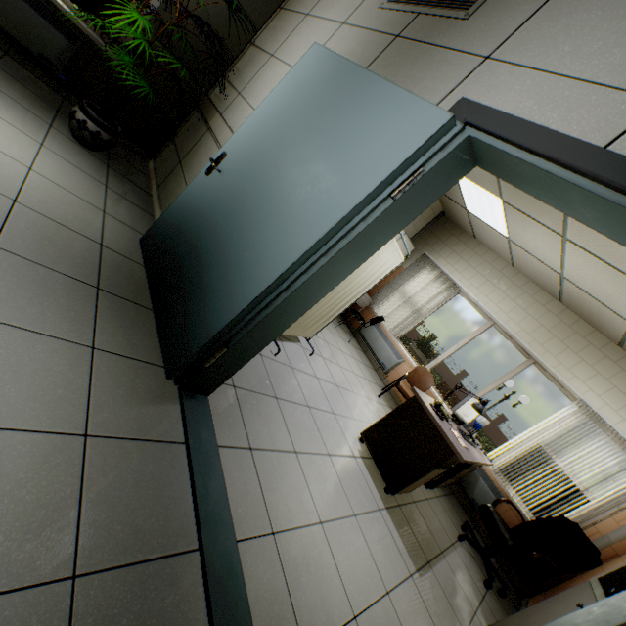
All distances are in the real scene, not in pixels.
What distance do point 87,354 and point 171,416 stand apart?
0.54m

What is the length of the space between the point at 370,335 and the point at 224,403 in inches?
201

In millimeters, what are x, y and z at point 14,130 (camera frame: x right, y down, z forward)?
(-2266, -1383, 2373)

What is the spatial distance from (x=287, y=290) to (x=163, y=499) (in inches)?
45.1

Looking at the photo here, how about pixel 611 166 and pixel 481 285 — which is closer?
pixel 611 166

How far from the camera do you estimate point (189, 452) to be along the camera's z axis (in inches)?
65.4

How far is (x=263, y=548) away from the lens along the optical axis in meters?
1.65

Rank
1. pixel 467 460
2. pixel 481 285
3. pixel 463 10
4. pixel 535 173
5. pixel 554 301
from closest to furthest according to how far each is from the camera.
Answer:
pixel 535 173 < pixel 463 10 < pixel 467 460 < pixel 554 301 < pixel 481 285

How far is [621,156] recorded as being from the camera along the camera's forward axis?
102 cm

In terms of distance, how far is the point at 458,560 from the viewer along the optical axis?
3477 mm

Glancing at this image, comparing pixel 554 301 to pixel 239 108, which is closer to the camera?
pixel 239 108

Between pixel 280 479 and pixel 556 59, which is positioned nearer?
pixel 556 59

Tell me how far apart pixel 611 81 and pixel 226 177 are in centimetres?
204

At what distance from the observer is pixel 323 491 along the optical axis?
2.39m

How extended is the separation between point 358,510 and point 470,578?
2038 millimetres

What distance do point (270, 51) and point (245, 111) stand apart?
832 millimetres

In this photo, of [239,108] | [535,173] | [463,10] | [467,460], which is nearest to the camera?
[535,173]

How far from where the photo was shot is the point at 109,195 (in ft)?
9.31

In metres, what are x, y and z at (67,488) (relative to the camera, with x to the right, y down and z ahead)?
(-0.92, 0.65, 1.17)

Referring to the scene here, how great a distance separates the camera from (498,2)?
5.40 feet

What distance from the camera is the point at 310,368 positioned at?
3.86m

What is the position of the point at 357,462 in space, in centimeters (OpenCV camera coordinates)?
(45, 151, 316)

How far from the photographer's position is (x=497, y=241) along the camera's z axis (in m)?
5.60
